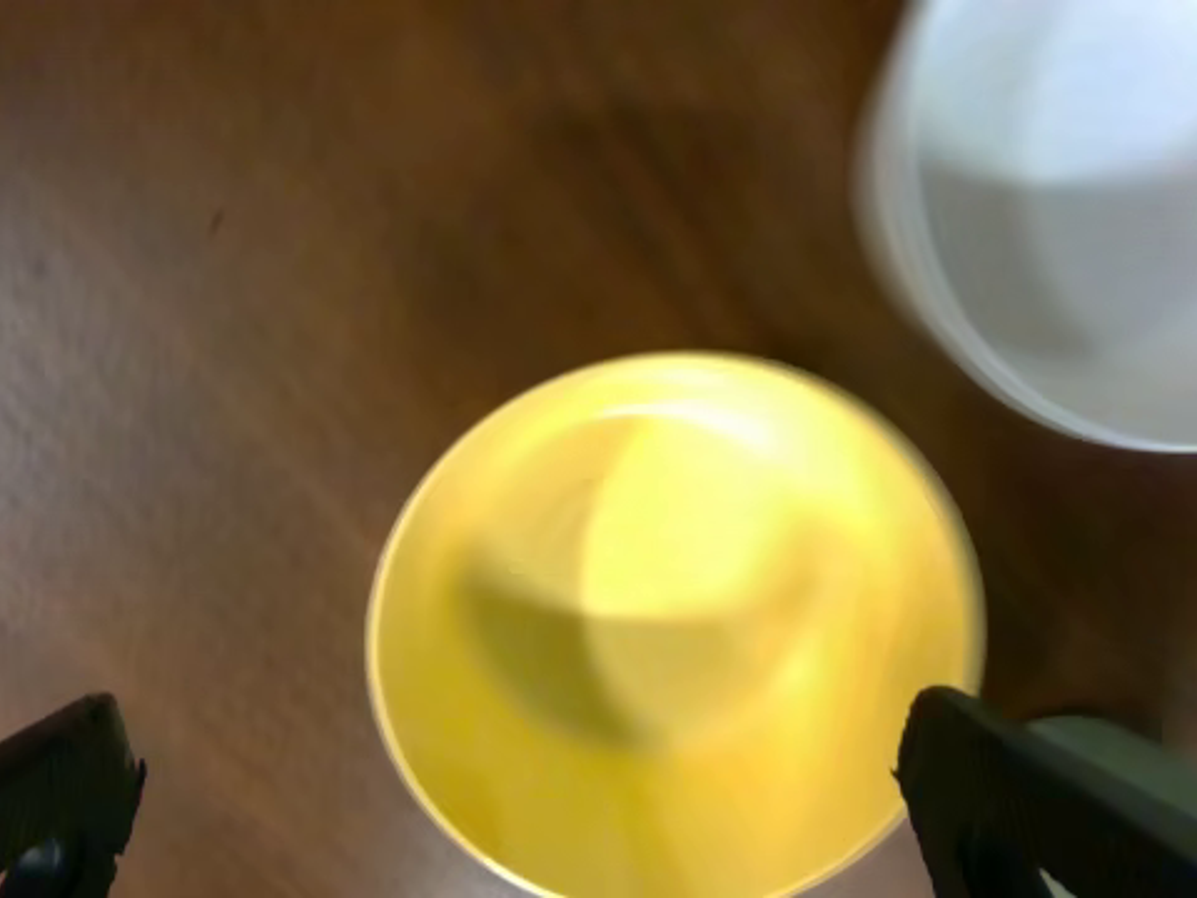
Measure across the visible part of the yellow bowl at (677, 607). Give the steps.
Physical span: about 11.9 cm
Edge pixels: (370, 626), (981, 626)
Span in the image = 981 - 370 = 611 px
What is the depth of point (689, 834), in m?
0.193
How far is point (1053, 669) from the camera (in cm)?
20.9
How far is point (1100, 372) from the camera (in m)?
0.190
